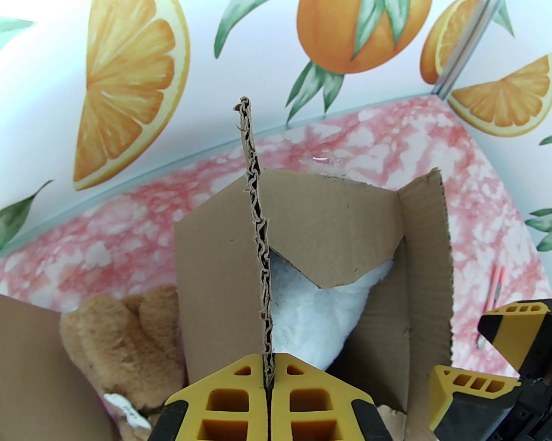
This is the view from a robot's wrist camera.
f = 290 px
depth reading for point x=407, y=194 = 19 centimetres.
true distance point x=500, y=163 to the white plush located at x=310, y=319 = 65 centimetres.
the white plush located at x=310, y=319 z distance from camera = 18 centimetres.
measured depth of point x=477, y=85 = 47 centimetres.
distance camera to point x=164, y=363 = 25 centimetres.
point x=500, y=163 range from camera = 50 centimetres.
